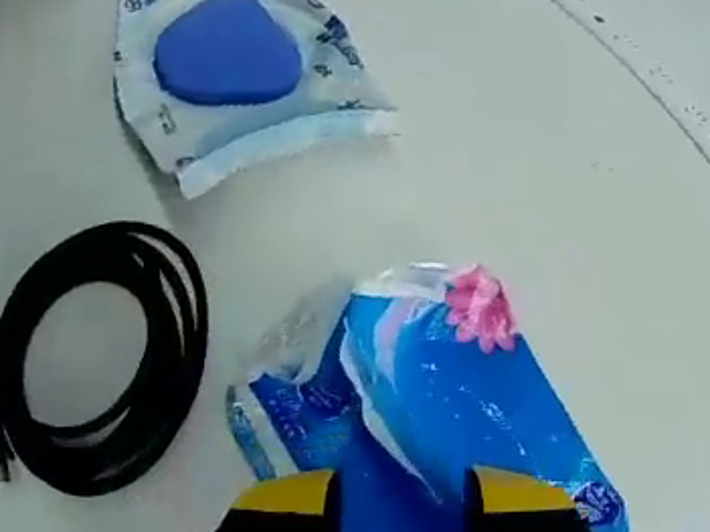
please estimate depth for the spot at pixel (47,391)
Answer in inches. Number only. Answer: 5.5
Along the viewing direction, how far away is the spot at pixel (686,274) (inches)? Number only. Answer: 7.0
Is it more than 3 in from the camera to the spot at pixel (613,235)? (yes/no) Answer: yes
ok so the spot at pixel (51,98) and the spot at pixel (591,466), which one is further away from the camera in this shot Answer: spot at pixel (51,98)
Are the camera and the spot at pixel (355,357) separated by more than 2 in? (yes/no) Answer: yes
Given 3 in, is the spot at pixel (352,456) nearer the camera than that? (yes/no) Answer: no
